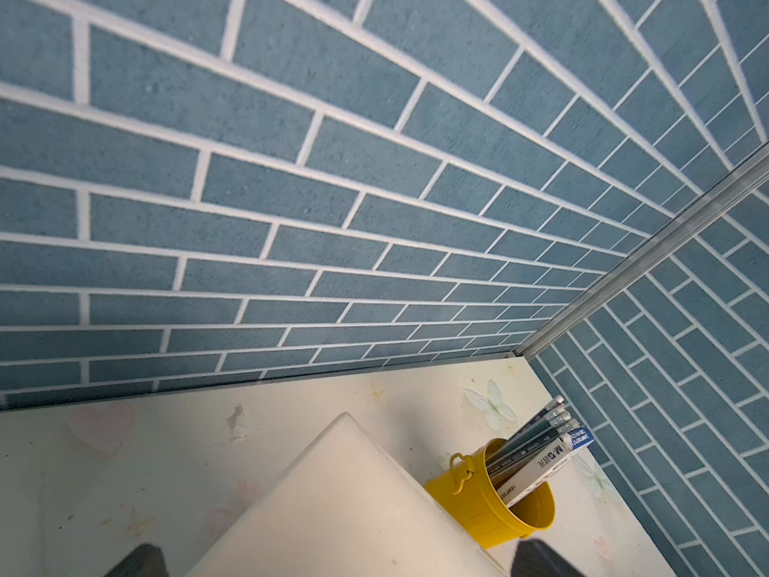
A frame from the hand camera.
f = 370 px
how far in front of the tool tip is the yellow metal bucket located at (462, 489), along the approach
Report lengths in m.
Roughly 0.225 meters.
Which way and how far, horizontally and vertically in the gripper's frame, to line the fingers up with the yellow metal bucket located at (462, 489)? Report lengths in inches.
Move 5.3 inches to the right and 9.0 inches down.
